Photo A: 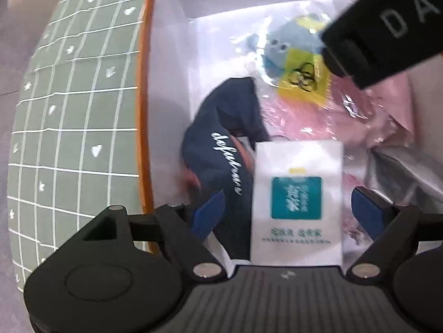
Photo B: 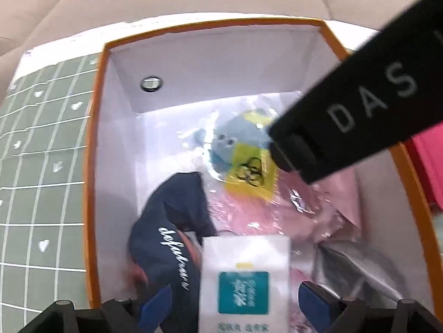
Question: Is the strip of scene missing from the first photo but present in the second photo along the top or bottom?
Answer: Top.

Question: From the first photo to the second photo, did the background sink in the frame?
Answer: Yes.

